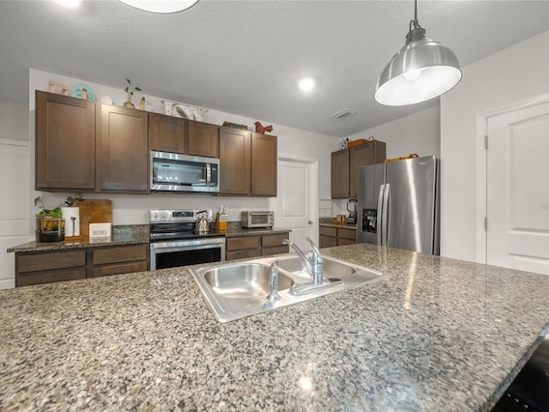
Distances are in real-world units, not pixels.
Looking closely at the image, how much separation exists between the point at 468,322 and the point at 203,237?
7.11ft

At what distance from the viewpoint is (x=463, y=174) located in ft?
7.35

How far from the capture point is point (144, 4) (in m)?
0.80

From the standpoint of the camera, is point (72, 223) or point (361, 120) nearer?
point (72, 223)

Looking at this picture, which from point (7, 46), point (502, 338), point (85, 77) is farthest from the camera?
point (85, 77)

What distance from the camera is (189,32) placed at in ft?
5.59

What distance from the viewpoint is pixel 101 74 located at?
2189mm

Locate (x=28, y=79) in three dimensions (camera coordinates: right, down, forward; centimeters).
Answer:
(-251, -128, 216)

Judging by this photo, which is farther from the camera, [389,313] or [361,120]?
[361,120]

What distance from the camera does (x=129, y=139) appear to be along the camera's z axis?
7.35ft

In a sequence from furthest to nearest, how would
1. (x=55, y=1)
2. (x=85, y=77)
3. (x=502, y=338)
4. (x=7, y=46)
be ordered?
1. (x=85, y=77)
2. (x=7, y=46)
3. (x=55, y=1)
4. (x=502, y=338)

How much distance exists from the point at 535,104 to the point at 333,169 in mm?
2528

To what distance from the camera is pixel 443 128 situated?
2414 mm

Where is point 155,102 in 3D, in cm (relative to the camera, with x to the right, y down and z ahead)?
(-146, -126, 266)

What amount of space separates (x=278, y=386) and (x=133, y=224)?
2.70 m

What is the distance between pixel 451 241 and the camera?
91.5 inches

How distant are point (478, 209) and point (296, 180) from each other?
2388 mm

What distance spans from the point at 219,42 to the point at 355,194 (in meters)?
2.93

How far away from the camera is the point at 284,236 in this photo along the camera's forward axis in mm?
3058

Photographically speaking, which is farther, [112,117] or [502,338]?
[112,117]

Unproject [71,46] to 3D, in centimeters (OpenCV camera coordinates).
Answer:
(-170, -133, 179)

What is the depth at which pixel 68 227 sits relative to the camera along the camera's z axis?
79.9 inches

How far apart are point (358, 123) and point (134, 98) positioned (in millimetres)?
3155
